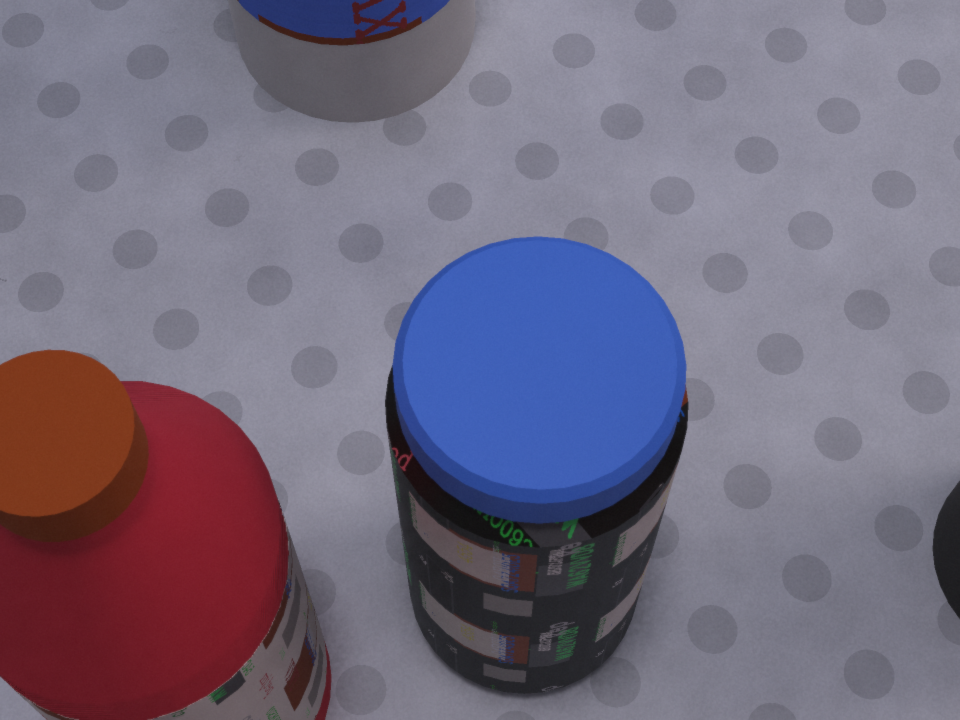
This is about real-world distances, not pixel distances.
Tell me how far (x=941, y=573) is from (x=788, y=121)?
0.488 feet

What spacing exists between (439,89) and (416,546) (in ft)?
0.639

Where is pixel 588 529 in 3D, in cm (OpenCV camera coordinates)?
(2.1, 3.3, 31.5)

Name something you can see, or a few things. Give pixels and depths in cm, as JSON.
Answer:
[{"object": "jar", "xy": [533, 456], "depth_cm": 30.2}]

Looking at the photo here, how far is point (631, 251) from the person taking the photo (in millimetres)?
485

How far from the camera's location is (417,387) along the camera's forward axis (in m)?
0.308

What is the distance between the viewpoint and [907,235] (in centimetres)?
48.7

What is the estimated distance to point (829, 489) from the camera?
45.3 centimetres

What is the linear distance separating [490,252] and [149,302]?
187 millimetres

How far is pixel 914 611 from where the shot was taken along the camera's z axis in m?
0.439

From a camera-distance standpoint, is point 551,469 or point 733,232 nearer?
point 551,469

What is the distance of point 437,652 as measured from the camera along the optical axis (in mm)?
425

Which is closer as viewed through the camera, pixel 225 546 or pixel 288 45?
pixel 225 546

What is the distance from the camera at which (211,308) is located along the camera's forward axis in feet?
1.566

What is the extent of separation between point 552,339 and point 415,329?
26 millimetres

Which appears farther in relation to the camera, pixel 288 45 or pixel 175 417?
pixel 288 45

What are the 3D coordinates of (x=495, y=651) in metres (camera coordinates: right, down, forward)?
(0.004, 0.069, 0.390)

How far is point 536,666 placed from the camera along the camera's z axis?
15.70 inches
